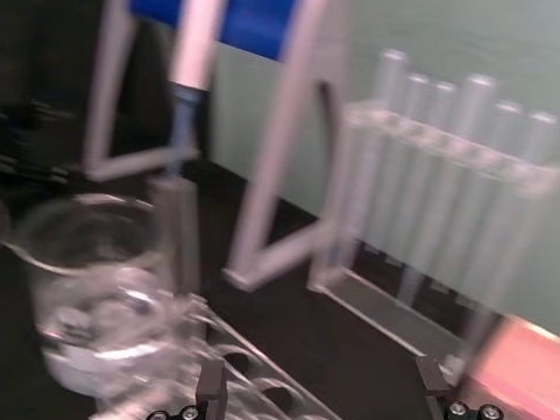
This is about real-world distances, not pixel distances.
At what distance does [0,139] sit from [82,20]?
1.612ft

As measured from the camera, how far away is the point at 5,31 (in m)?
0.748

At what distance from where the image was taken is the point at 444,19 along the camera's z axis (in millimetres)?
693

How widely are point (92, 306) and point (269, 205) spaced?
0.180 meters

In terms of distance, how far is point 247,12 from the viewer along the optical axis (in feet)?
1.368

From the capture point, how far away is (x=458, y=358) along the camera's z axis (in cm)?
37.0

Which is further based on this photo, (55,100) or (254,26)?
(55,100)

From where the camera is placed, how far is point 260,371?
0.361 m

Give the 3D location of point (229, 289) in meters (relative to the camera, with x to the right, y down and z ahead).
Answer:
(-0.050, 0.080, 0.457)

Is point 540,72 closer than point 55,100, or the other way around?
point 540,72

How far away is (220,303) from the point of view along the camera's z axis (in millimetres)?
441

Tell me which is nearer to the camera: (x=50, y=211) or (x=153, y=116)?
(x=50, y=211)

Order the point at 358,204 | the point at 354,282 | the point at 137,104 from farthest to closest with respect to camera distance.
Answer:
the point at 137,104
the point at 354,282
the point at 358,204

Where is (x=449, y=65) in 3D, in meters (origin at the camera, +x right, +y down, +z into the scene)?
(0.261, -0.221, 0.708)

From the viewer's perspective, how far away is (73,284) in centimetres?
27.2

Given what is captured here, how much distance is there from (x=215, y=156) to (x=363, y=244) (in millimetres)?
682

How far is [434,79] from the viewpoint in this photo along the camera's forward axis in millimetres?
731

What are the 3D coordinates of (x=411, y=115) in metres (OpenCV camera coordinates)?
(0.101, -0.072, 0.353)

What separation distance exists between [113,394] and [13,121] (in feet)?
0.926

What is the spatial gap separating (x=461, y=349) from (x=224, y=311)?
0.212 meters

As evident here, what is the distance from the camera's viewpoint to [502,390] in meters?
0.315

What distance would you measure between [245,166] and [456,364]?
0.798 m

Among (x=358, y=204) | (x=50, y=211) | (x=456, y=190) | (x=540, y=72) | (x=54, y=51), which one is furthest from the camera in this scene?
(x=54, y=51)
